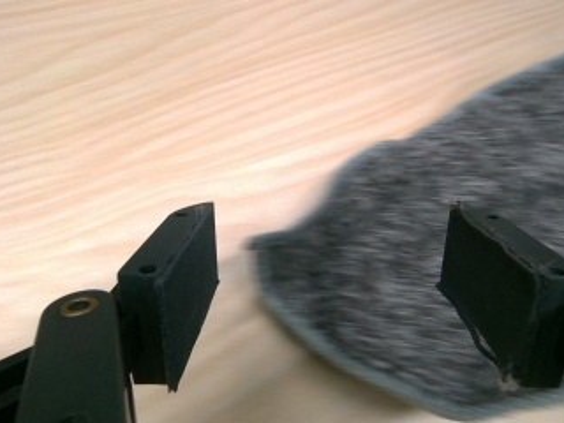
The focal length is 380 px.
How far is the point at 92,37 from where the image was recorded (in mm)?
202

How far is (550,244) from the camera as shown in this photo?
168 millimetres

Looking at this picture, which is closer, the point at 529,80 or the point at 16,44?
the point at 16,44

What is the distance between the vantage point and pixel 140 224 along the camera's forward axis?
0.154 metres

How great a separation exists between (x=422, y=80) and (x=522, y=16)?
11.9 centimetres

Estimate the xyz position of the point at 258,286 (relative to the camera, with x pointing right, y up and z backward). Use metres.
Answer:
(-0.009, -0.029, -0.146)

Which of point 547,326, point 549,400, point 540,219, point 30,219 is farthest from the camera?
point 540,219

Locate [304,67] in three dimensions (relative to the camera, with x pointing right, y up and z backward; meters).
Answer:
(0.012, 0.078, -0.209)

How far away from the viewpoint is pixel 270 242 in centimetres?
15.5

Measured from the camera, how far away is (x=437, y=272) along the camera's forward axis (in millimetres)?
155

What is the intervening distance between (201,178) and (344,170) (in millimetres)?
65

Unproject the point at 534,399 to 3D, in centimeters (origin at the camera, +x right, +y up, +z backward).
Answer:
(8.6, -6.4, -12.5)

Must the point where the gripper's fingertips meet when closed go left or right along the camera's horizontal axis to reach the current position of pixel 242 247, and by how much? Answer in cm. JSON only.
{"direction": "left", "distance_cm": 3.0}

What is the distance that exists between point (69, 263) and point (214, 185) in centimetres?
6.2

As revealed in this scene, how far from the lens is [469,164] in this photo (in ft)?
0.613

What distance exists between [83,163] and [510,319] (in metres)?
0.164

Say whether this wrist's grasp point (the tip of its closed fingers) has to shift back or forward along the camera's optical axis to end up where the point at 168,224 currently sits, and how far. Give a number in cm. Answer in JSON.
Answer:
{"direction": "back", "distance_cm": 2.4}

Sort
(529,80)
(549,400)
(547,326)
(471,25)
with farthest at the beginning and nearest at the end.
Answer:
(471,25)
(529,80)
(549,400)
(547,326)

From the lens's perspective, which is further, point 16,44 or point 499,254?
point 16,44

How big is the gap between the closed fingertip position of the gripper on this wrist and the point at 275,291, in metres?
0.043

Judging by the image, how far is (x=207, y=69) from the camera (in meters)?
0.200

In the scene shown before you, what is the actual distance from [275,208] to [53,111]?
4.35 inches

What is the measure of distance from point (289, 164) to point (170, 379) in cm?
11.9

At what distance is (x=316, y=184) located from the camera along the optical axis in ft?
0.563

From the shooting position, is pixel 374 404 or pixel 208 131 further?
pixel 208 131

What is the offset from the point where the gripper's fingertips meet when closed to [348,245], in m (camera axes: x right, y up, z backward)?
(0.013, -0.007, -0.045)

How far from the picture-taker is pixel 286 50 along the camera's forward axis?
21.4 centimetres
